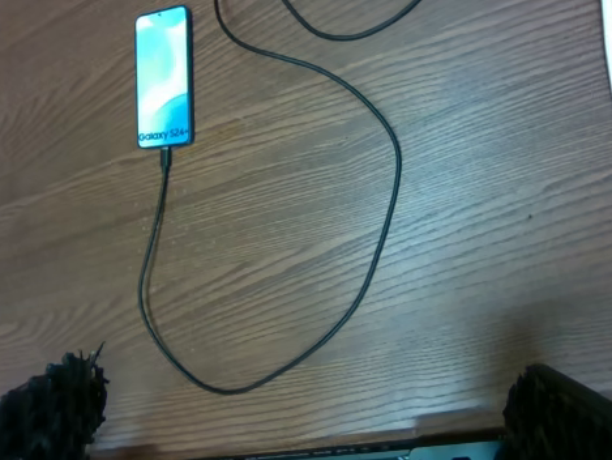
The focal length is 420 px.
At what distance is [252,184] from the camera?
1.496 feet

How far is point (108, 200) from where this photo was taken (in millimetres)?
526

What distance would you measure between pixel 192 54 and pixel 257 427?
419mm

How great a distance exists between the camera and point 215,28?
1.544 feet

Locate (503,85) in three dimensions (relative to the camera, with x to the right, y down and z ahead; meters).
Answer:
(0.174, -0.127, 0.368)

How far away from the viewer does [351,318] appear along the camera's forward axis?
1.374ft

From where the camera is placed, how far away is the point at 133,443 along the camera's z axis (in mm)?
518

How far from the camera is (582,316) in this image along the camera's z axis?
1.143 feet

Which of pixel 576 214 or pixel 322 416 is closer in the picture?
pixel 576 214

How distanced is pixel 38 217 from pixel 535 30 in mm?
614

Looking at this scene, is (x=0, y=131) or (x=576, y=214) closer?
(x=576, y=214)

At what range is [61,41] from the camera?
1.818 ft

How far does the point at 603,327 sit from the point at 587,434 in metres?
0.34

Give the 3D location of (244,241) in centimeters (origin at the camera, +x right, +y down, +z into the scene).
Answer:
(-6.6, 1.2, 46.0)

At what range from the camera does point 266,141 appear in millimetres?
449

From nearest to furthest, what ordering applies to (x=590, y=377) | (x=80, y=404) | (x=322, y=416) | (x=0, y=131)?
(x=80, y=404)
(x=590, y=377)
(x=322, y=416)
(x=0, y=131)

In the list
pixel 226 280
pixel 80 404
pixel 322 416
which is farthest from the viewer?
pixel 226 280

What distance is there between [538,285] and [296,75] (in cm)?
30.5

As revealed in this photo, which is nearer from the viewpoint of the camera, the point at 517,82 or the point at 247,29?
the point at 517,82

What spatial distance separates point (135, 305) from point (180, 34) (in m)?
0.32

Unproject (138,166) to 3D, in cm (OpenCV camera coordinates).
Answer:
(-19.9, -7.6, 50.9)

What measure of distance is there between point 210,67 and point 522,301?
398 mm

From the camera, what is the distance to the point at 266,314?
0.45 meters
